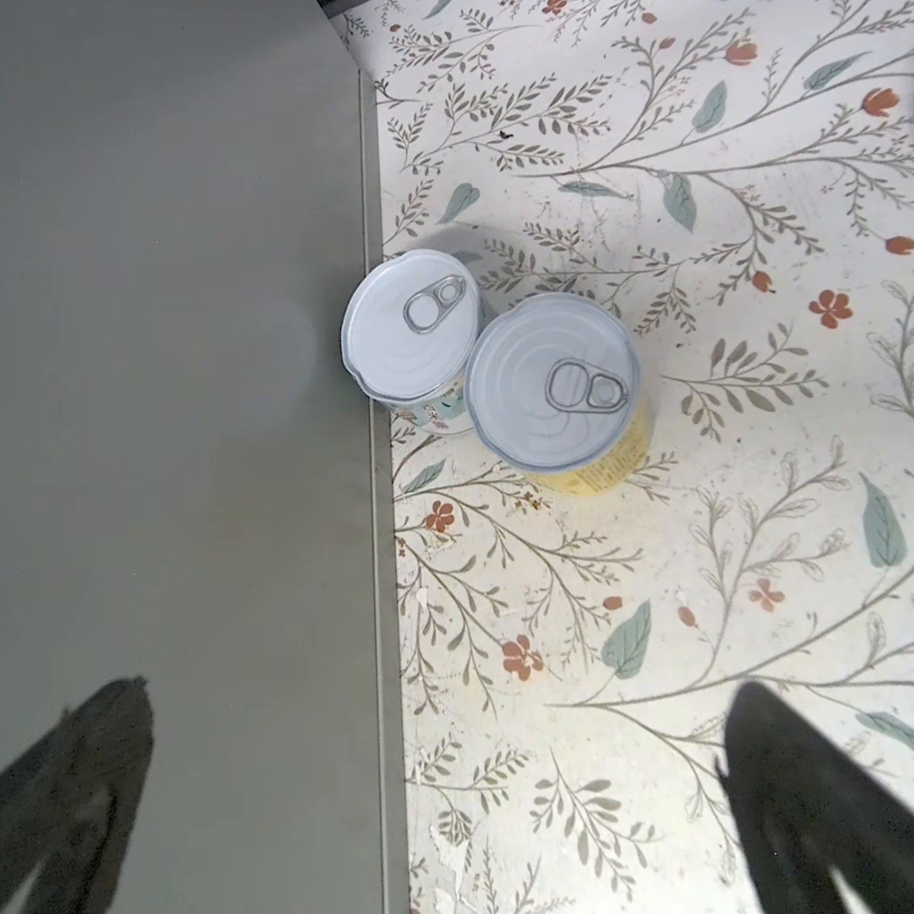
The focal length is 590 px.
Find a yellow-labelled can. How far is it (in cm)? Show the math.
Location: (557, 401)
Edge pixels: (472, 417), (640, 376)
Span in the image = √((640 − 472)² + (417 − 376)²) = 173 px
Real span ≈ 7.1 cm
Distance = focal length × real span / span in the image = 590 × 7.1 / 173 = 24.2 cm
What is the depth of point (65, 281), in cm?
17.0
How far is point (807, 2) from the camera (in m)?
0.321
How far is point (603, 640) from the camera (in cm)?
26.6
